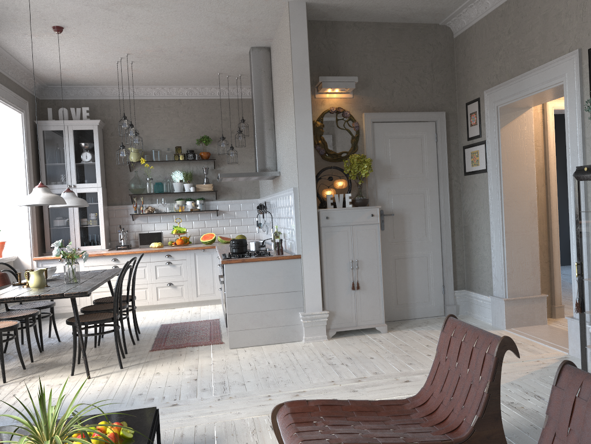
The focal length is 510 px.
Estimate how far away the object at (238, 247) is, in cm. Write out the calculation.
Edge pixels: (229, 246), (247, 246)
Physical size ~ 17.5 cm
Size in the image = 247 - 229 = 18 px
Depth = focal length * physical size / size in the image = 510 * 17.5 / 18 = 495.8 cm
